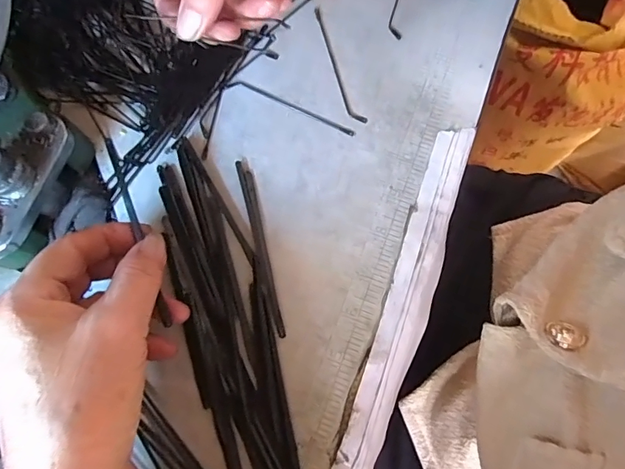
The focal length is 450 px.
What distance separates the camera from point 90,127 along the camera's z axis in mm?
280

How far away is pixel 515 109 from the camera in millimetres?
608

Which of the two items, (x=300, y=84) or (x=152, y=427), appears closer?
(x=152, y=427)

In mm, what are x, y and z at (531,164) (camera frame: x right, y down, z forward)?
(349, -111, 717)

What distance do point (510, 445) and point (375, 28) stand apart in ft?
0.85

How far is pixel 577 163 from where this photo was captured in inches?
39.44

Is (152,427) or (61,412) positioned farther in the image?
(152,427)

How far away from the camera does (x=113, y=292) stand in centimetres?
19.2

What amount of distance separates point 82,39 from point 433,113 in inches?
9.06

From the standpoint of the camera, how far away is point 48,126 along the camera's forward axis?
23.9 centimetres

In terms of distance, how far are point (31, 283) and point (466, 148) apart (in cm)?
24.1

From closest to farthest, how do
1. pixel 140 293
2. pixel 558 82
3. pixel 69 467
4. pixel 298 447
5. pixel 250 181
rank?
pixel 69 467, pixel 140 293, pixel 298 447, pixel 250 181, pixel 558 82

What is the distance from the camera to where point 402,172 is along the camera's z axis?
0.895 feet

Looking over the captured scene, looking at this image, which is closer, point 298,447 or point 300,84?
point 298,447

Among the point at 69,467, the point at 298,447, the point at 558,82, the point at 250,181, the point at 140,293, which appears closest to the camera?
the point at 69,467

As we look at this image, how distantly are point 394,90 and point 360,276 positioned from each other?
0.400ft

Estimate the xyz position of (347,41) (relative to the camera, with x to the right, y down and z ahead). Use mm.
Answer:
(23, -128, 296)

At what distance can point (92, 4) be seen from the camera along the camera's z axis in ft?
0.96

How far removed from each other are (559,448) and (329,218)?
6.23 inches

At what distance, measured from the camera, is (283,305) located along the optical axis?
0.26 m

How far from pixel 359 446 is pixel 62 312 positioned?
15.4cm

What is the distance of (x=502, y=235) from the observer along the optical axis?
0.37 metres

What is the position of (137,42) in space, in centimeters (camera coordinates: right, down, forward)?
(-11.4, -12.5, 29.3)
